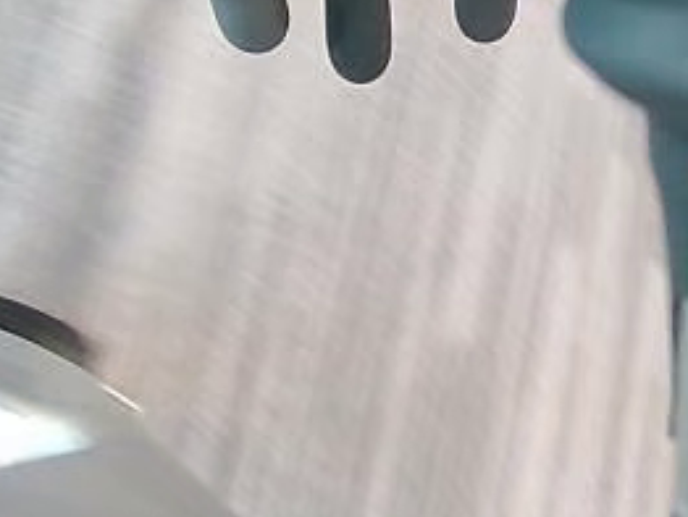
The distance separating the surface at (510, 457) and the surface at (6, 35) is roughly 0.500 m.
Measured from the camera, the farther of the surface at (6, 35) and the surface at (460, 182) is the surface at (460, 182).
Relative to the camera, the surface at (676, 392) sits at a depth of 0.080 m.
The real-world distance between the surface at (568, 402) and the surface at (676, 392) is approximately 0.643 m.
The actual distance between the surface at (542, 366) and the surface at (358, 221) is close to 0.210 m.
From the viewpoint of this photo, the surface at (568, 402) is 0.692 m away.
The surface at (510, 457) has a depth from the camera of 0.677 m.
